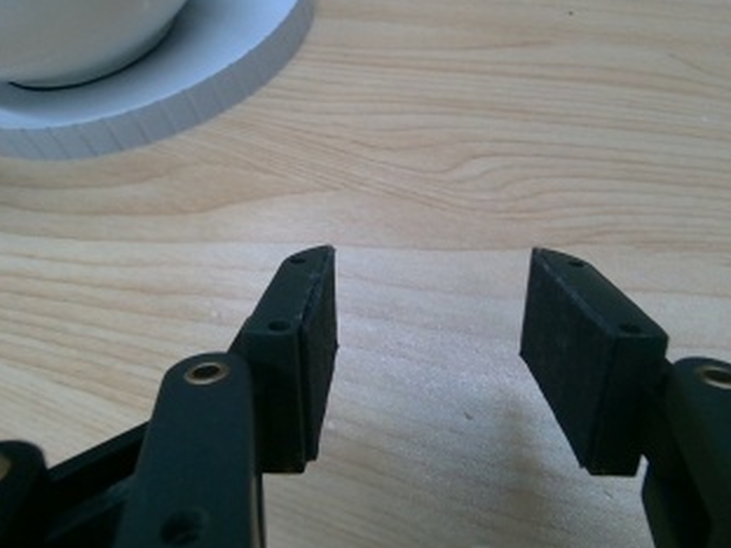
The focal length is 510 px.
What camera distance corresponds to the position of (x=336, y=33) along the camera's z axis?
0.220 meters

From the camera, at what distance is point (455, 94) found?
187 millimetres

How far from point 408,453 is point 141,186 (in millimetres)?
130

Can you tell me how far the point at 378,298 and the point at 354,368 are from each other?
22 millimetres

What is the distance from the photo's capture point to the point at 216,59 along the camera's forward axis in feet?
0.639

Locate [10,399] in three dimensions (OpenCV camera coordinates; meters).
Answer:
(-0.095, 0.034, 0.141)

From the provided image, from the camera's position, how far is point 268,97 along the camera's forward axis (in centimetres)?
20.1

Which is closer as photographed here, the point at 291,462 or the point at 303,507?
the point at 291,462

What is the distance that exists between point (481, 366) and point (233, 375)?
0.076 metres

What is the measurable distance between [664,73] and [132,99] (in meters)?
0.193

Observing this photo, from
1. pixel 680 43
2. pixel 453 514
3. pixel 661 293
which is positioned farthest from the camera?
pixel 680 43

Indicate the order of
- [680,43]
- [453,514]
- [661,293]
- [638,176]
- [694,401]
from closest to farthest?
[694,401], [453,514], [661,293], [638,176], [680,43]

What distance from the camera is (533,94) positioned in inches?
7.16

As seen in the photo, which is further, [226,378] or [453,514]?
[453,514]

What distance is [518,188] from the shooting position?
158 millimetres

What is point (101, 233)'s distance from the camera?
17.1 cm

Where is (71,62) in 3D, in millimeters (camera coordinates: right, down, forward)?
(-101, -73, 179)

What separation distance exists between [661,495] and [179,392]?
2.54 inches

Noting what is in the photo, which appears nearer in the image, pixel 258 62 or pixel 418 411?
pixel 418 411

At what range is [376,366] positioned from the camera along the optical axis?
132 millimetres

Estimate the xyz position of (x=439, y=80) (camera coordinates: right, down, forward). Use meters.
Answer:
(0.028, -0.074, 0.193)

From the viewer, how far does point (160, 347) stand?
143 millimetres

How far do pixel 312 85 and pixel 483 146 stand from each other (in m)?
0.075
